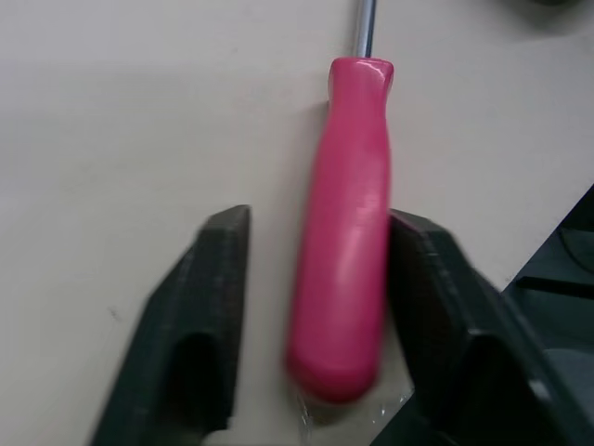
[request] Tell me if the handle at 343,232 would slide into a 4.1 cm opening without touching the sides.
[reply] Yes.
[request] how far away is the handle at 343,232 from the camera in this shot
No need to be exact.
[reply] 0.08 m.
